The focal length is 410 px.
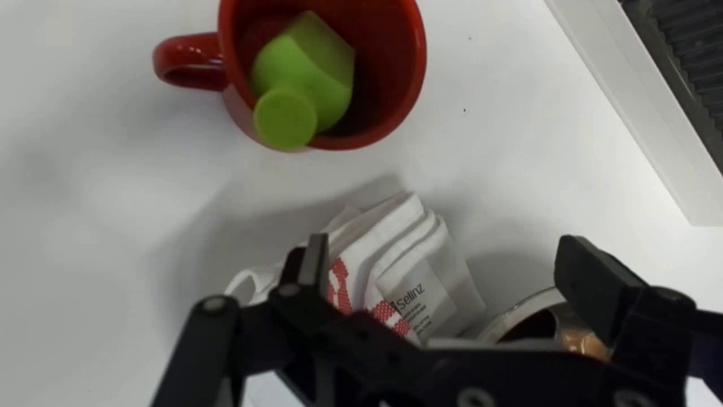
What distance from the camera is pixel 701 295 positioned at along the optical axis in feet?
1.338

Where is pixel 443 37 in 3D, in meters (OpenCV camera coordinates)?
(0.056, -0.117, 0.289)

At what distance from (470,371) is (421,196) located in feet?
0.669

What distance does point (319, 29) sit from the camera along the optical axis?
213 millimetres

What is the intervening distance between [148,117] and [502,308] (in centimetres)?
26.6

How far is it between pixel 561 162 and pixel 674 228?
15.5 cm

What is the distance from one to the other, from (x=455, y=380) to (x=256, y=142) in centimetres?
19.0

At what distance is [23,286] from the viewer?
0.633 ft

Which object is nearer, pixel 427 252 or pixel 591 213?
pixel 427 252

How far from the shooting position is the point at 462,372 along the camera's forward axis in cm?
7.8

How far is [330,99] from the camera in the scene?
0.184 meters

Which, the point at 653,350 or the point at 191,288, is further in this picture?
the point at 191,288

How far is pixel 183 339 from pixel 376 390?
46mm

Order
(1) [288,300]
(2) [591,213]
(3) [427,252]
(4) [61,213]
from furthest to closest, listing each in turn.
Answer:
(2) [591,213] > (3) [427,252] > (4) [61,213] > (1) [288,300]

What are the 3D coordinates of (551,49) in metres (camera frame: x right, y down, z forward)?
(0.150, -0.123, 0.330)

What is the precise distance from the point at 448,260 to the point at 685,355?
0.602ft

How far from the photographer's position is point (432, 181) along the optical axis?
28.5 centimetres

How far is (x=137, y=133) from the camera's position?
0.692 feet

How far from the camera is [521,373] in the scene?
0.291ft

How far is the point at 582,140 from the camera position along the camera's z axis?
344 millimetres

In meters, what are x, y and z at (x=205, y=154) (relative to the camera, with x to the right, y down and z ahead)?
(-0.085, -0.027, 0.225)

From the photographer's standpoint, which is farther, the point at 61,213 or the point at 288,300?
the point at 61,213

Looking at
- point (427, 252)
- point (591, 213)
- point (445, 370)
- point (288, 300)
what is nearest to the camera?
point (445, 370)
